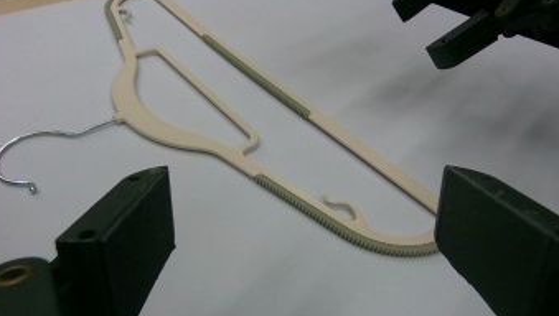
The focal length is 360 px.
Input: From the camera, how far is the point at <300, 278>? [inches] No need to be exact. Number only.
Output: 7
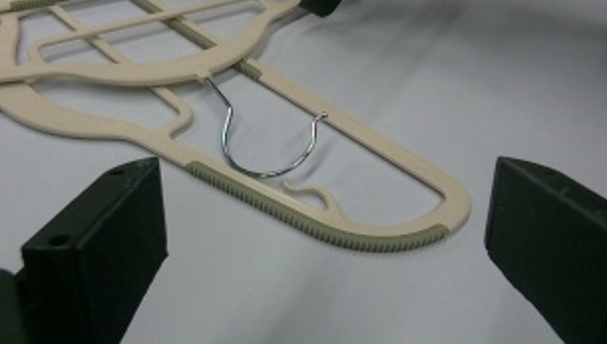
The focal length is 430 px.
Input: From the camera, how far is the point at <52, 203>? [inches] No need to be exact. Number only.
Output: 7
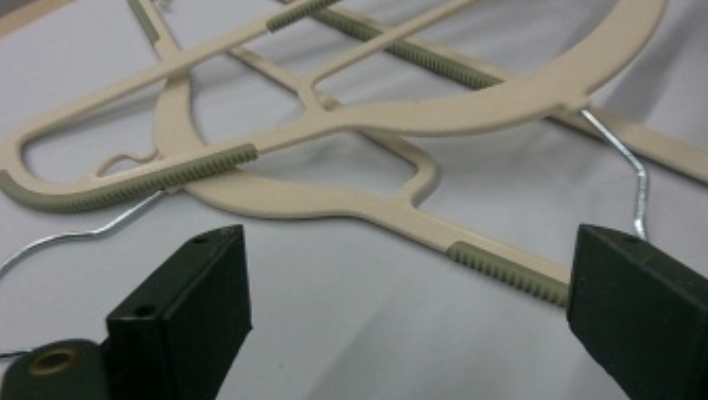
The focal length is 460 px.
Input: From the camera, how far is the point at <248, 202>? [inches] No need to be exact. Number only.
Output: 7
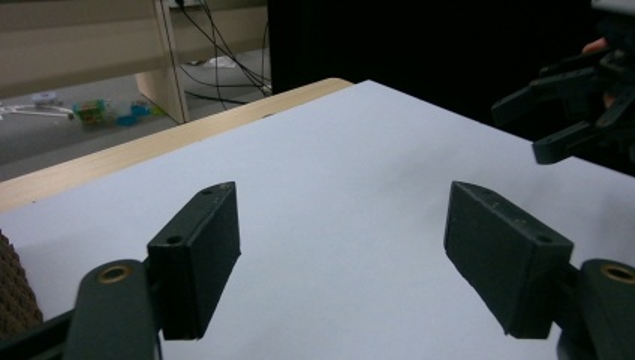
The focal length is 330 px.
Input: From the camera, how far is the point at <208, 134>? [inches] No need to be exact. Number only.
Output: 21
